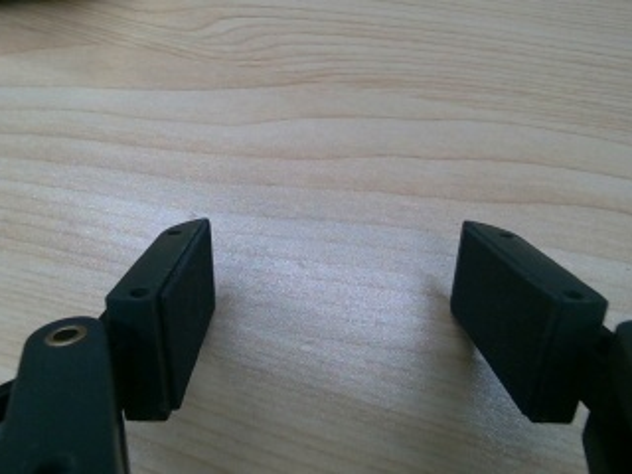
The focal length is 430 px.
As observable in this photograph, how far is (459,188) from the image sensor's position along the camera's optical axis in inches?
5.06

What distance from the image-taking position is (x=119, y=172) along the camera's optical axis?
0.412 feet

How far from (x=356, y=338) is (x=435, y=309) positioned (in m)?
0.022

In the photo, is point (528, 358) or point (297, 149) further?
point (297, 149)

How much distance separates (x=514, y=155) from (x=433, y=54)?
4.9cm

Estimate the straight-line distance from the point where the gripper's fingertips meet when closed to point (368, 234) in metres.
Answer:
0.014

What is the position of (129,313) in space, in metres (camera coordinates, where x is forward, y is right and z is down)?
(0.063, -0.028, 0.011)

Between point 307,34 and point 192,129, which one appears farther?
point 307,34

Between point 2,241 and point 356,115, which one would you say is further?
point 356,115

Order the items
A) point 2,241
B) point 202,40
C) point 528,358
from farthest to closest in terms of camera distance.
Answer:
point 202,40 > point 2,241 > point 528,358

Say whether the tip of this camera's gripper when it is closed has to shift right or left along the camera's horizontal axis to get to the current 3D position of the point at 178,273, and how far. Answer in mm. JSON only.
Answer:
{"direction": "left", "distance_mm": 28}

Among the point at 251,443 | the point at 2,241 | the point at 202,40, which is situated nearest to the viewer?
the point at 251,443

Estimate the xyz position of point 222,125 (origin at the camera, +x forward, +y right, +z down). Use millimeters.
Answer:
(136, -30, -36)

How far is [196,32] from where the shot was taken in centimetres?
15.7

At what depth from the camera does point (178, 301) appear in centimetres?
7.0

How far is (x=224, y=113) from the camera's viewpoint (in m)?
0.138

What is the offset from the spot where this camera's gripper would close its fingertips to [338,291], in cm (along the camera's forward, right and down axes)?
(-0.1, 0.1, 0.8)

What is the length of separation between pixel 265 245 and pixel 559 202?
87mm

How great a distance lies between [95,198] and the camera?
0.397 feet

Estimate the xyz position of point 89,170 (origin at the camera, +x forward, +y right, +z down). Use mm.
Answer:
(125, -68, -20)

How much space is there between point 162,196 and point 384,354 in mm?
75

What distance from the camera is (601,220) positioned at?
12.6cm

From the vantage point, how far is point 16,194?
12.1 centimetres

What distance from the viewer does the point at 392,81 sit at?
14.9 centimetres

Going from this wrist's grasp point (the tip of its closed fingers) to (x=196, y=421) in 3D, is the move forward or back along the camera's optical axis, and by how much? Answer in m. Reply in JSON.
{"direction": "back", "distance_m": 0.018}

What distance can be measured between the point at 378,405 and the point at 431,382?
0.014 metres

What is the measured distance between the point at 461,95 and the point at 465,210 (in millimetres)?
46
